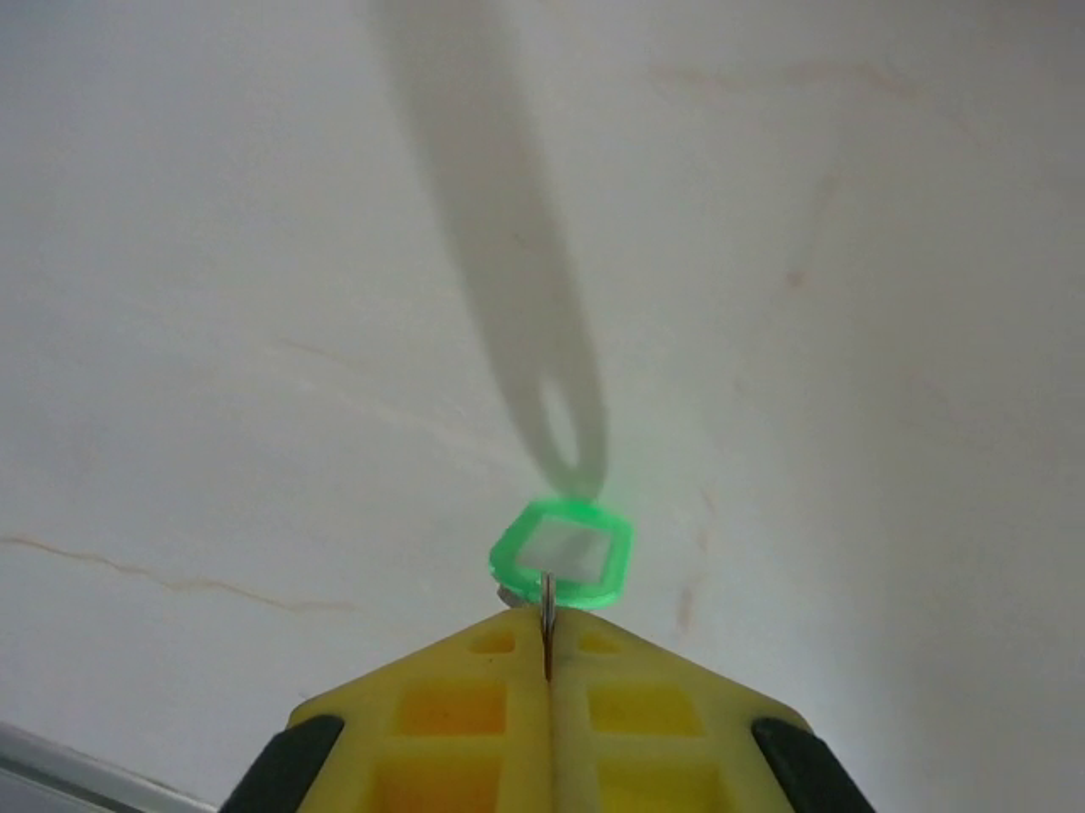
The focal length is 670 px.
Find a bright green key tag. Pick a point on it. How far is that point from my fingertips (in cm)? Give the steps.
Where the fingertips would meet: pixel (548, 644), depth ≈ 9.4 cm
Bright green key tag: pixel (573, 541), depth ≈ 12.9 cm
Ahead = object depth - fingertip depth = 12.9 - 9.4 = 3.5 cm
Right of the fingertips ≈ 0.5 cm
Down from the fingertips ≈ -0.7 cm
Distance = √(ahead² + right² + down²) = √(3.5² + 0.5² + (-0.7)²) = 3.6 cm
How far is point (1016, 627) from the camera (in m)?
0.139
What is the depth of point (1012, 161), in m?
0.112
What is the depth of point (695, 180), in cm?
12.0
